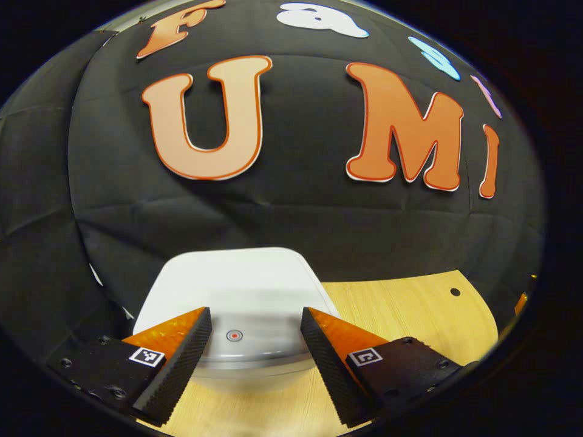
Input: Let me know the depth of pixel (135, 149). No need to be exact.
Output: 33cm
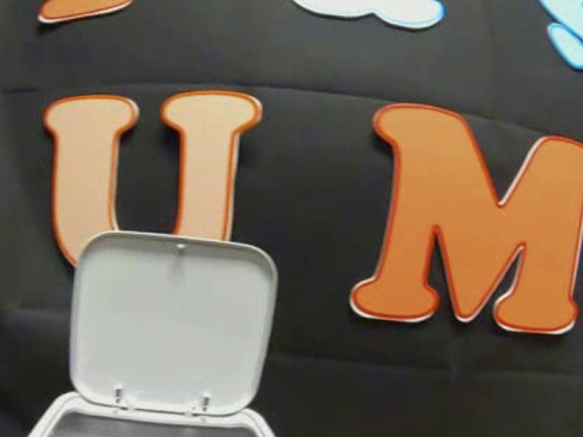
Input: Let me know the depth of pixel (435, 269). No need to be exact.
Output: 62cm
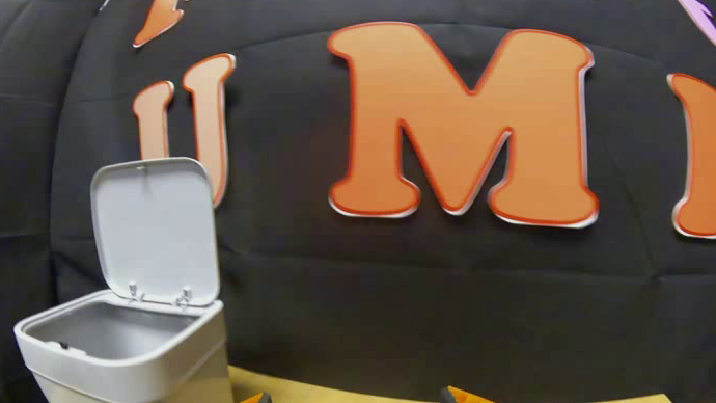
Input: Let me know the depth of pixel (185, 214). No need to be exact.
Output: 38cm
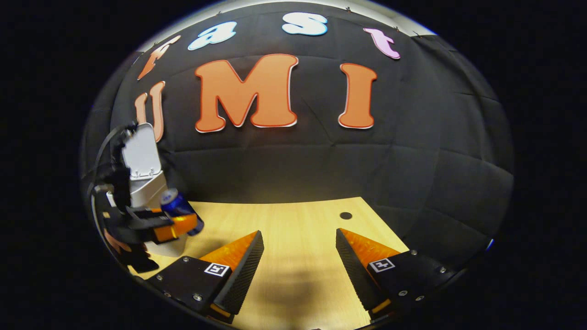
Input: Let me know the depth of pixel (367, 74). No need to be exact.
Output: 43cm
